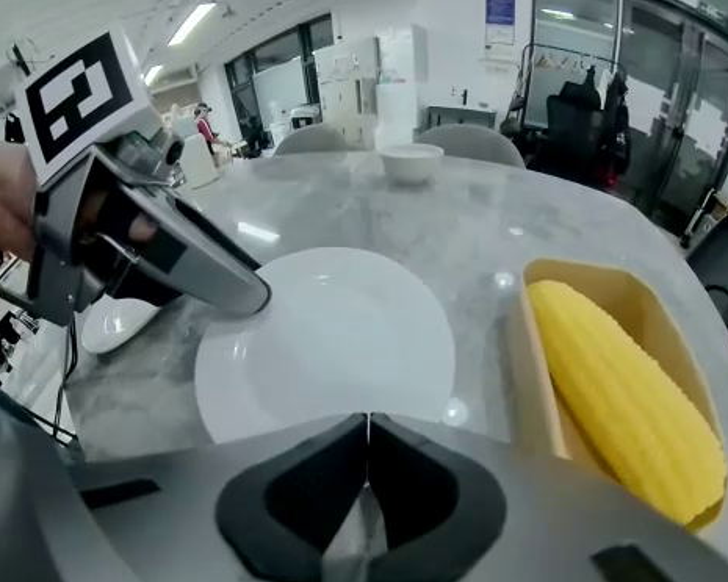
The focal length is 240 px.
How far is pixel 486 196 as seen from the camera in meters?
0.305

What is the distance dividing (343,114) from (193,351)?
3.458 metres

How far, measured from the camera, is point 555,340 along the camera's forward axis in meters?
0.101

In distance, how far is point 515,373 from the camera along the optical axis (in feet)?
0.385

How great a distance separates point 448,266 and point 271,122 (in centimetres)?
525.0

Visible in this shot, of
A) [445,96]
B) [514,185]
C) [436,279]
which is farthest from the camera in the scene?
[445,96]

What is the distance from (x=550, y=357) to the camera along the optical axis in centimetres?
10.2

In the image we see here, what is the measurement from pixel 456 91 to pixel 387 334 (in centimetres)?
323.2

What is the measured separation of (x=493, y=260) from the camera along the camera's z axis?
0.203 metres

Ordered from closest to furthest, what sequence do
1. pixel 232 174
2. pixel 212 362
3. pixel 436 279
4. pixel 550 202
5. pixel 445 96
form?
pixel 212 362
pixel 436 279
pixel 550 202
pixel 232 174
pixel 445 96

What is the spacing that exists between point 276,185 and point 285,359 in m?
0.397

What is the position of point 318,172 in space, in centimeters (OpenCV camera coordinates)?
(-9.2, -23.8, 44.4)

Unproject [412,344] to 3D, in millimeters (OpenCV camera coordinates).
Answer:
(29, 32, 135)

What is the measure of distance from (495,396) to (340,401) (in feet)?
0.294

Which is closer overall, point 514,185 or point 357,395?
point 357,395

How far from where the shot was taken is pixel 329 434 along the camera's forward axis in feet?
0.276

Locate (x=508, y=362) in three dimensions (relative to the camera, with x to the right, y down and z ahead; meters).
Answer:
(0.092, 0.045, 0.131)

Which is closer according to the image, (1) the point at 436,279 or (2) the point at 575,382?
(2) the point at 575,382

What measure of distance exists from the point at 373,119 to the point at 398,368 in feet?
10.556

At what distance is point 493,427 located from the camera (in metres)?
0.106

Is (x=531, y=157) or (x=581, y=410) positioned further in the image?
(x=531, y=157)

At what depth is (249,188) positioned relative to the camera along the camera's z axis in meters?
0.437

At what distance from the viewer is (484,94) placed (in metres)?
2.004
